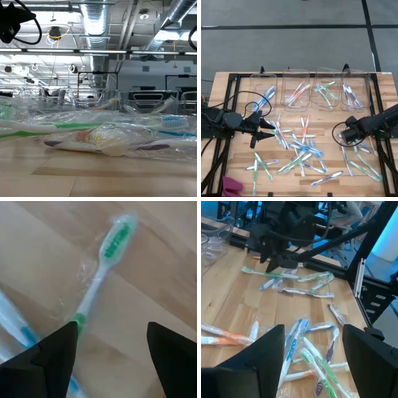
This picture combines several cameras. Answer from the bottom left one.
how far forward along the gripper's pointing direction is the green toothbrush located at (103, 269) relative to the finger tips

Roughly 18 millimetres.

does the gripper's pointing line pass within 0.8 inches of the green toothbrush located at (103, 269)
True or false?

False

